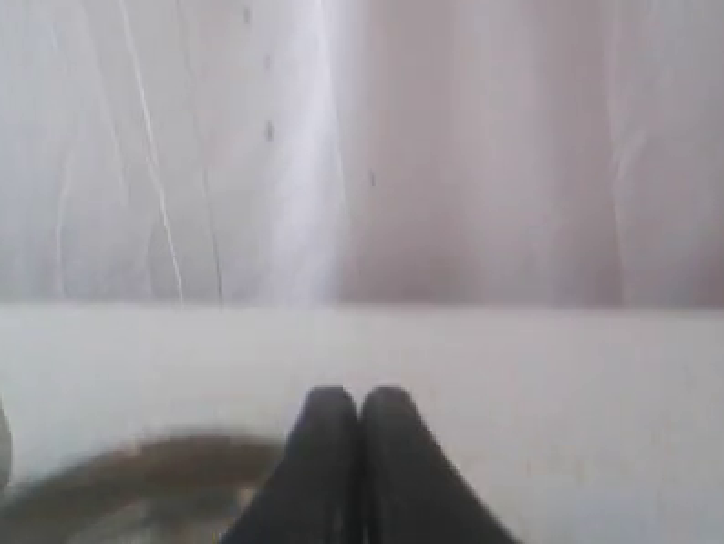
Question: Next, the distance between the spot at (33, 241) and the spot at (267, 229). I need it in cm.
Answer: About 28.0 centimeters

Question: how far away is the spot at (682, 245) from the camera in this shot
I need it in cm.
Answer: About 78.0 centimeters

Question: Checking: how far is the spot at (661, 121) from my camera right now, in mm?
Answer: About 741 millimeters

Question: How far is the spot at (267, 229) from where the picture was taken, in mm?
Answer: About 879 millimeters

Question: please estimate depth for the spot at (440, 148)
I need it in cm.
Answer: About 79.9 centimeters

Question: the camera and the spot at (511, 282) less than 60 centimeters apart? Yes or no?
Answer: No

